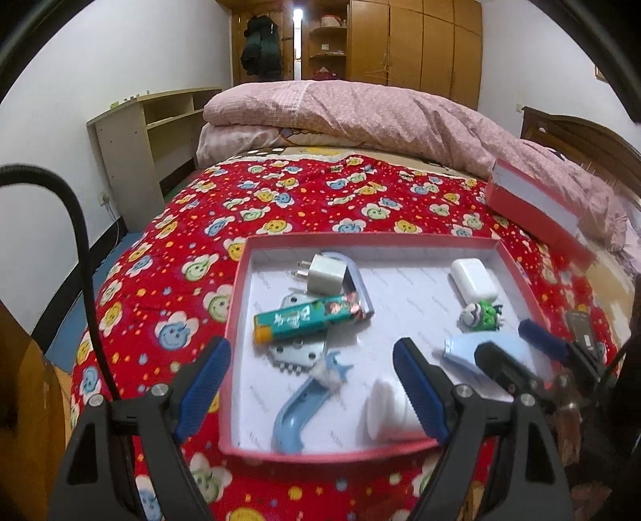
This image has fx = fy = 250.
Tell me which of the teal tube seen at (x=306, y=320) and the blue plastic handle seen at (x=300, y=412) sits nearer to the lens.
The blue plastic handle

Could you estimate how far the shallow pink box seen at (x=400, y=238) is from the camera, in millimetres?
Around 222 mm

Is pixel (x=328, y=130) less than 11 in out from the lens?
No

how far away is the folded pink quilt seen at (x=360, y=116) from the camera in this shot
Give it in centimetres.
Around 58.2 cm

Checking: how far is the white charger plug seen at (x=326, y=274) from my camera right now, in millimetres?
Around 194 mm

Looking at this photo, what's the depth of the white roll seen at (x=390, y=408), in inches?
Around 4.5 in

